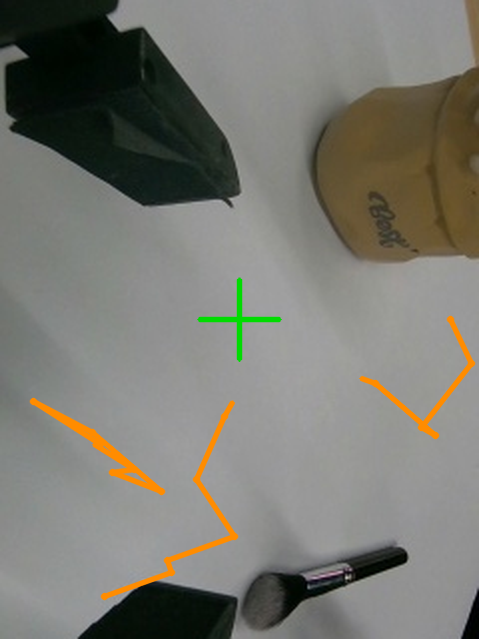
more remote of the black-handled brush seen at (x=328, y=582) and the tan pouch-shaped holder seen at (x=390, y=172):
the black-handled brush
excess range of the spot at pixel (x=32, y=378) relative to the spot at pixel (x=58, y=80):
7.3 centimeters
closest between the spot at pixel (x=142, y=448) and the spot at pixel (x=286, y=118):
the spot at pixel (x=142, y=448)
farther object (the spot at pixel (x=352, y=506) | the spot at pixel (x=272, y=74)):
the spot at pixel (x=352, y=506)
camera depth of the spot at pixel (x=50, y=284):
13.9 centimeters
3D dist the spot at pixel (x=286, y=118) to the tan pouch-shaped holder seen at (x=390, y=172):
5.5 centimeters
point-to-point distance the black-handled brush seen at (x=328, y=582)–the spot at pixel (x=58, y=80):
25.5 centimeters
